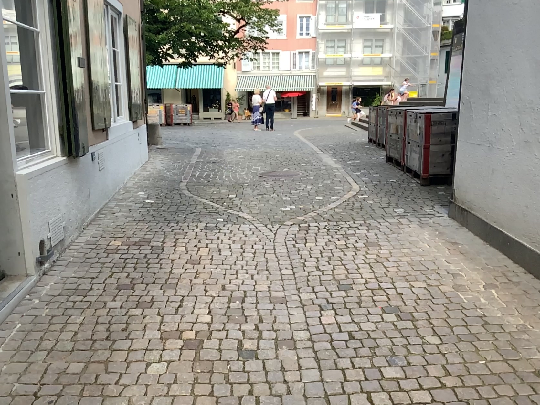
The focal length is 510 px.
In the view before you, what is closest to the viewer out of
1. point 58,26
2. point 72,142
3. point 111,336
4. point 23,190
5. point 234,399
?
point 234,399

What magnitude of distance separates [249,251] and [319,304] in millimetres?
1147

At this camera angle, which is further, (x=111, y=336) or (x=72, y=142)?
(x=72, y=142)

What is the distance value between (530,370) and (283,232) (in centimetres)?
268

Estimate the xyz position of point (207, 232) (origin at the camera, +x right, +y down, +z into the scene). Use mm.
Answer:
(-578, 276, 4794)

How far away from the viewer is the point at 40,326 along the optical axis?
2.92 metres

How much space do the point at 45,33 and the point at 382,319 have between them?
10.9 feet

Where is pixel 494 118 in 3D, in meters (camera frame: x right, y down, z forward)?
(1.82, -0.68, 4.21)

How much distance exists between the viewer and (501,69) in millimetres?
4099

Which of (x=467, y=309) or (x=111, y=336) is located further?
(x=467, y=309)

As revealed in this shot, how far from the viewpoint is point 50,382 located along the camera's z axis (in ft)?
7.84

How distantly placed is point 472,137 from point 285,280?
7.26 feet

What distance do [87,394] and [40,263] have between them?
1.71m

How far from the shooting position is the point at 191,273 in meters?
3.78

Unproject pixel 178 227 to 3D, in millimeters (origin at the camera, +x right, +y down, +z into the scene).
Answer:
(-871, 237, 4916)

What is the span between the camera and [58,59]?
165 inches

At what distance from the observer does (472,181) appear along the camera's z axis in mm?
4605

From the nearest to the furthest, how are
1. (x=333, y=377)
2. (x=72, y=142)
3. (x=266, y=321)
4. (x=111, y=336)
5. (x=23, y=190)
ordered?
(x=333, y=377) → (x=111, y=336) → (x=266, y=321) → (x=23, y=190) → (x=72, y=142)

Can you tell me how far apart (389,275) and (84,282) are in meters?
2.16

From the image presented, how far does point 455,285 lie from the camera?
3504 millimetres

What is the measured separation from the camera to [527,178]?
12.1 ft

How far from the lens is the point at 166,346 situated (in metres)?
2.75

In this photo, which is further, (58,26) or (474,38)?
(474,38)
